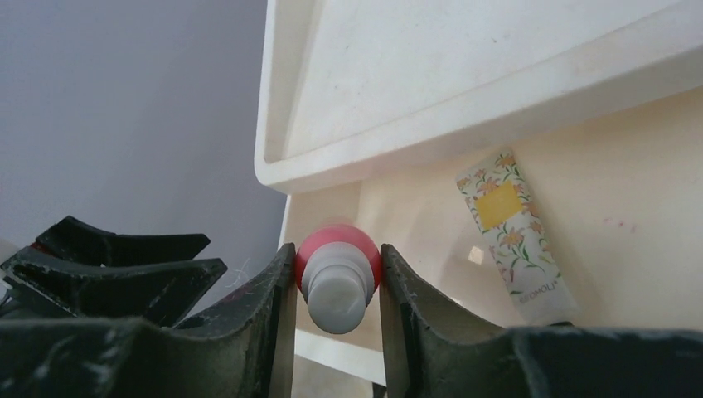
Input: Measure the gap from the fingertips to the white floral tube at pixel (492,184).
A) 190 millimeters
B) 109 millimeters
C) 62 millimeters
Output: B)
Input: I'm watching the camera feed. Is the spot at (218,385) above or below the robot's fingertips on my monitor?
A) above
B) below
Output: B)
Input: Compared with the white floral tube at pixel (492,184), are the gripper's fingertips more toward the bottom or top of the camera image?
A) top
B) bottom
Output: B)
